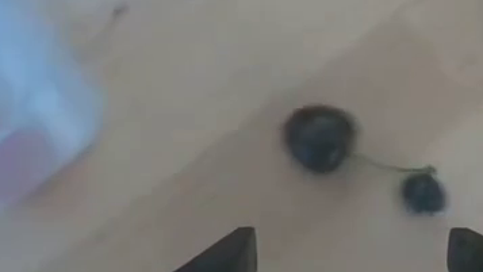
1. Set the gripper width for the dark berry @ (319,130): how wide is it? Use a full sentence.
A grasp on the dark berry @ (319,130) requires a jaw opening of about 2.6 cm.
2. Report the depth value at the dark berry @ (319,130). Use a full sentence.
In this image, the depth of the dark berry @ (319,130) is roughly 16.0 cm.
